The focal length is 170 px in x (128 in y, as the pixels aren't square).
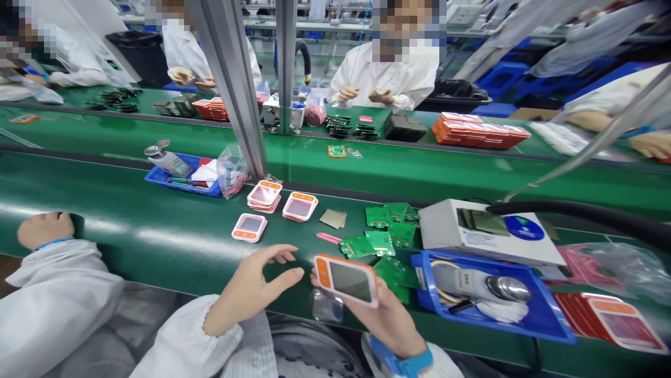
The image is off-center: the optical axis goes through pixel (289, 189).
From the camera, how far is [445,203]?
0.368m

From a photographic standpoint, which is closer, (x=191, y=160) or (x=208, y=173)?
(x=208, y=173)

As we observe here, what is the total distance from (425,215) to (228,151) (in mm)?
519

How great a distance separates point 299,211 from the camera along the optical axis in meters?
0.376

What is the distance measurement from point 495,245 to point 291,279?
39.1 cm

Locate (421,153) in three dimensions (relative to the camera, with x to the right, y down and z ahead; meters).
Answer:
(0.496, -0.180, 0.628)

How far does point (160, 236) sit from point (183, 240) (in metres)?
0.059

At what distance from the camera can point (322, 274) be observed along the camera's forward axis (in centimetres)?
22.7

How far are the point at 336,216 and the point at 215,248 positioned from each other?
31.6cm

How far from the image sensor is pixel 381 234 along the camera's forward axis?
1.350 feet

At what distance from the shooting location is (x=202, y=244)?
403mm

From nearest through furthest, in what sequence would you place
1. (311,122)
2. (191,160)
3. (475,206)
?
1. (475,206)
2. (191,160)
3. (311,122)

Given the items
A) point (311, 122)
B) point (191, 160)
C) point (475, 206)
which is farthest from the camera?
point (311, 122)

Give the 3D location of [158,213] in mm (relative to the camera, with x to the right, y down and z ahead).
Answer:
(-354, 87, 456)

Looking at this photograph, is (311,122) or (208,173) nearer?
(208,173)

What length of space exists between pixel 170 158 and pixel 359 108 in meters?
0.945

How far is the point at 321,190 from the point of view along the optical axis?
0.482m

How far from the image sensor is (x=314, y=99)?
0.651 m

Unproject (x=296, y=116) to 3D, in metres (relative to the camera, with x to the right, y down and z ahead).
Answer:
(0.030, -0.370, 0.645)

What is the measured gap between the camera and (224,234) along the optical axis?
416mm

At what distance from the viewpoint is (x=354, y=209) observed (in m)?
0.459

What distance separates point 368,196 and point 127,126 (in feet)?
5.944

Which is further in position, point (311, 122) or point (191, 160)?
point (311, 122)
